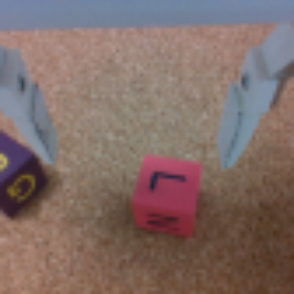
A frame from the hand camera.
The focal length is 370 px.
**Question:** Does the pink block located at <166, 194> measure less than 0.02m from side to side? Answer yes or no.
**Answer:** No

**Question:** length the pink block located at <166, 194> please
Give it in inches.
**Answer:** 1.7in

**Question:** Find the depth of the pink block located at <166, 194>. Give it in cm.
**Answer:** 20.3cm

